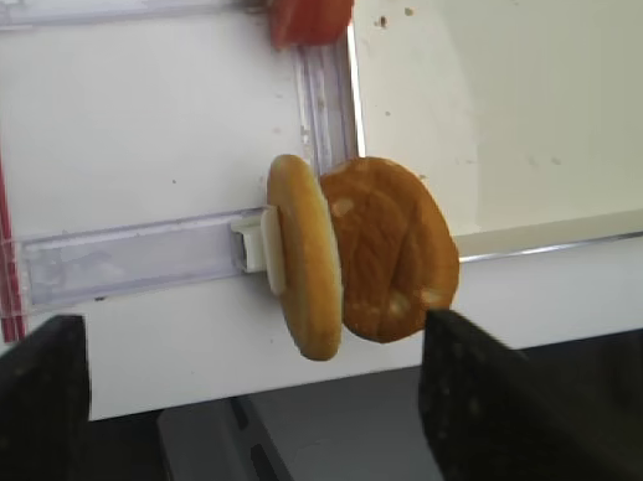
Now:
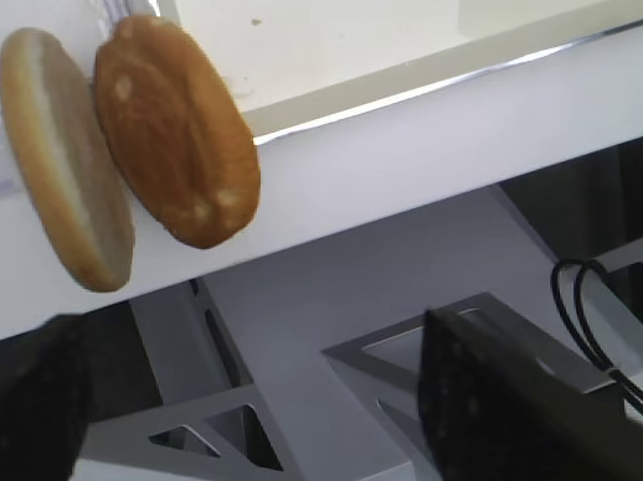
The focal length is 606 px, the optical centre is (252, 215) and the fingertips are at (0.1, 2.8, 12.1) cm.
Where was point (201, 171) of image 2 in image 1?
[411, 274]
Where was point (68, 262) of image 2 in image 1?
[318, 323]
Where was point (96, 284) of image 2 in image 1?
[319, 350]
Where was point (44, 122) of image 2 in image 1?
[326, 216]
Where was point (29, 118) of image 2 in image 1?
[316, 211]
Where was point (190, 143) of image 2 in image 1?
[406, 251]
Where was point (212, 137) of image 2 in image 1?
[430, 248]
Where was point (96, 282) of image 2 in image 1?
[322, 347]
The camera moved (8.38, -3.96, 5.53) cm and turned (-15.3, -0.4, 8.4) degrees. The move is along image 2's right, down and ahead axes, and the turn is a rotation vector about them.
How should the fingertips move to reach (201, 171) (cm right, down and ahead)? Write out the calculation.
Match in image 1: (411, 274)
Lens distortion: small
Corrected for the turn = (411, 274) rotated by (15.3, 0.4, -8.4) degrees = (413, 87)
Disparity in x = 413 - 201 = 212 px
Pixels from centre = 413 - 252 = 161 px
Depth = (focal length * move right - pixels from centre * move ahead) / disparity = (606 * 8.38 - 161 * 5.53) / 212 = (5078.28 - 890.33) / 212 = 4187.95 / 212 = 19.8 cm
Right of the camera = (x - centre x) * depth / focal length = (201 - 252) * 19.8 / 606 = -1.7 cm
Down from the camera = (y - centre y) * depth / focal length = (171 - 215) * 19.8 / 606 = -1.4 cm
From the fingertips = (right, down, depth) - fingertips = (-1.7, -1.4, 19.8) - (0.1, 2.8, 12.1) = (-1.8, -4.2, 7.7) cm
Between the fingers? no
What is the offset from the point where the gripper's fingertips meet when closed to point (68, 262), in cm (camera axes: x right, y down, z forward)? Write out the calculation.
Match in image 1: (318, 323)
Lens distortion: small
Corrected for the turn = (318, 323) rotated by (15.3, 0.4, -8.4) degrees = (325, 149)
Disparity in x = 325 - 68 = 257 px
Pixels from centre = 325 - 252 = 73 px
Depth = (focal length * move right - pixels from centre * move ahead) / disparity = (606 * 8.38 - 73 * 5.53) / 257 = (5078.28 - 403.69) / 257 = 4674.59 / 257 = 18.2 cm
Right of the camera = (x - centre x) * depth / focal length = (68 - 252) * 18.2 / 606 = -5.5 cm
Down from the camera = (y - centre y) * depth / focal length = (262 - 215) * 18.2 / 606 = 1.4 cm
From the fingertips = (right, down, depth) - fingertips = (-5.5, 1.4, 18.2) - (0.1, 2.8, 12.1) = (-5.6, -1.4, 6.1) cm
Between the fingers? no
